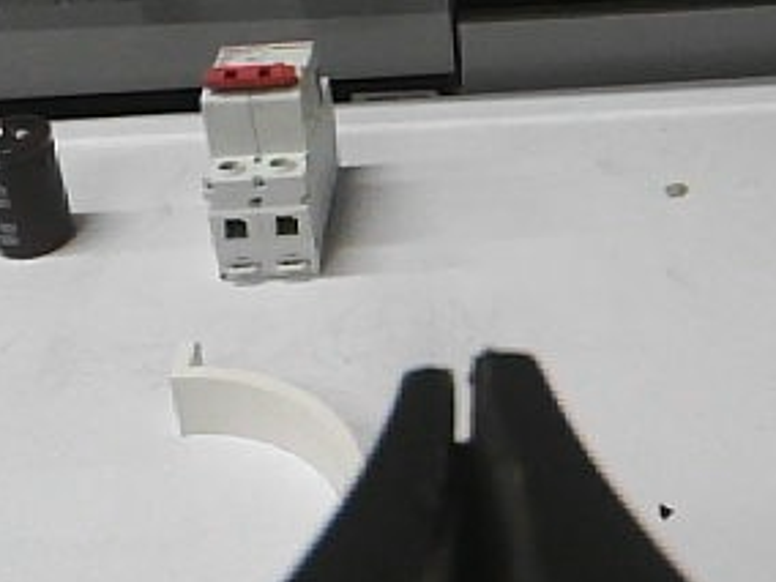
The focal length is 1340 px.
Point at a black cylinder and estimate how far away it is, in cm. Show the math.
Pixel: (20, 187)
Edges: (2, 119), (38, 257)
Size in pixels = sqrt((38 - 2)^2 + (257 - 119)^2) = 143 px
True size ≈ 5.3 cm
Depth = focal length * true size / size in pixels = 1340 * 5.3 / 143 = 49.7 cm
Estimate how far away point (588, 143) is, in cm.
54.7
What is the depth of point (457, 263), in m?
0.48
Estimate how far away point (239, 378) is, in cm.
39.8
